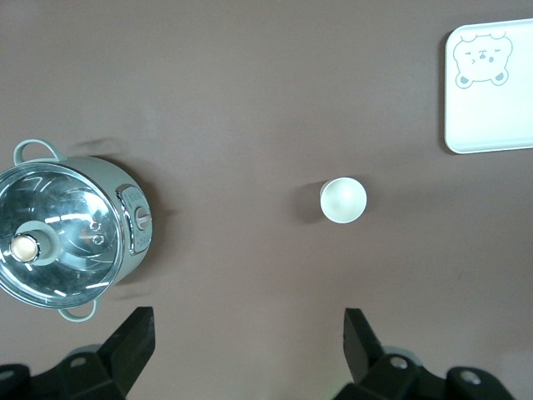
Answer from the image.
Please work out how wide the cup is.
0.076m.
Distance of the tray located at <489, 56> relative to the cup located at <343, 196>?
0.367m.
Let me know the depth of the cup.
0.548m.
